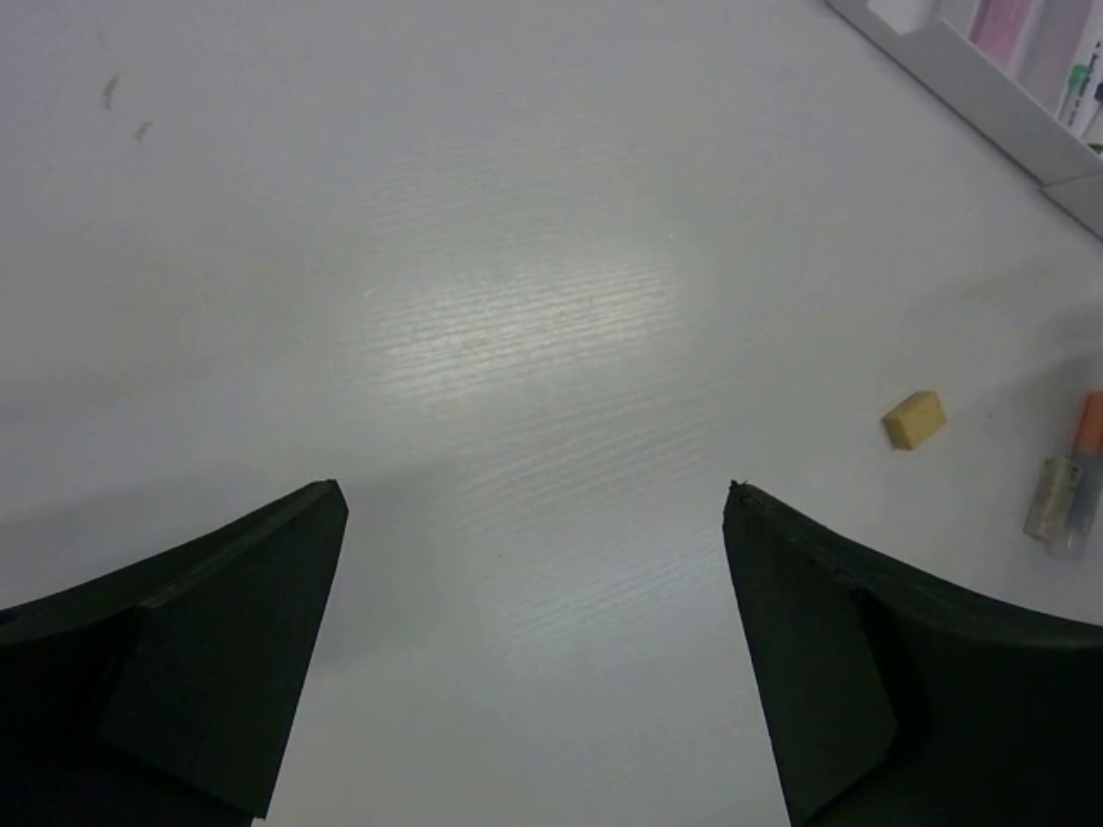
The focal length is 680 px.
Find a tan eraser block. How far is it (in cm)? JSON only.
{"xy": [917, 417], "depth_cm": 38.8}
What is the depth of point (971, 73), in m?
0.376
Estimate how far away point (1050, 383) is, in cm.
44.7
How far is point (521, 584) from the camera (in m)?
0.314
